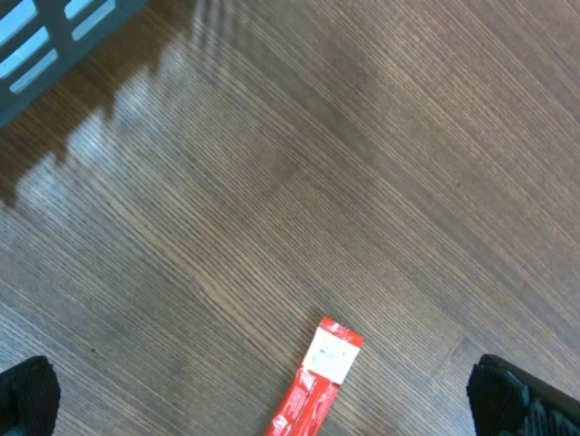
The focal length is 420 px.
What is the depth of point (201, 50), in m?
0.255
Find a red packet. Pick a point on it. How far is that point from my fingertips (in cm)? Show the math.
Where the fingertips would meet: at (261, 379), depth ≈ 9.5 cm
Red packet: at (334, 348), depth ≈ 25.9 cm
Ahead = object depth - fingertip depth = 25.9 - 9.5 = 16.4 cm
Right of the fingertips ≈ 4.4 cm
Down from the fingertips ≈ 3.8 cm
Straight-line distance = √(ahead² + right² + down²) = √(16.4² + 4.4² + 3.8²) = 17.4 cm
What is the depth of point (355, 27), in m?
0.278
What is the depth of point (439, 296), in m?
0.283
